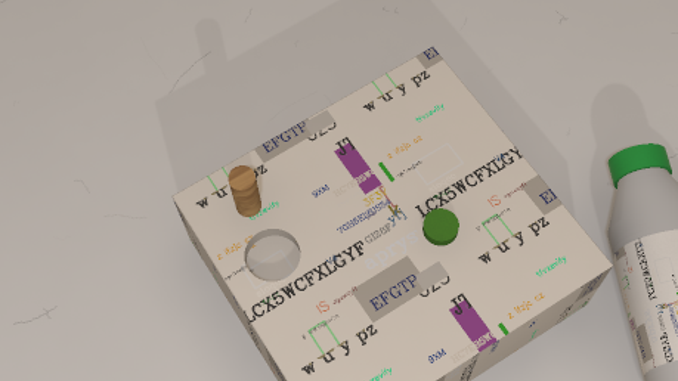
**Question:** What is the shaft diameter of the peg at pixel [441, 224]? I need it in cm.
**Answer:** 1.7

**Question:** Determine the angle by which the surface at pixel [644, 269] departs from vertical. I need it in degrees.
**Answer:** 43

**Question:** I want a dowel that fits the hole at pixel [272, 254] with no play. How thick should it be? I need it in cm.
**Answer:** 2.7

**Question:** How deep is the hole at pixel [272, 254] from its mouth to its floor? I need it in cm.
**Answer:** 0.9

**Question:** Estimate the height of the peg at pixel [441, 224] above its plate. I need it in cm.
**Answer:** 0.6

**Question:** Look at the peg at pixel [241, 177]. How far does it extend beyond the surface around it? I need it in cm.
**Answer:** 3.2

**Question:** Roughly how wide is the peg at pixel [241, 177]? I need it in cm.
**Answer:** 1.3

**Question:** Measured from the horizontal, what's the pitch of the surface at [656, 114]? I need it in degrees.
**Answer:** 0

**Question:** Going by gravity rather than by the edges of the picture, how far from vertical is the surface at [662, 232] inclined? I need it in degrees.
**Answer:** 74

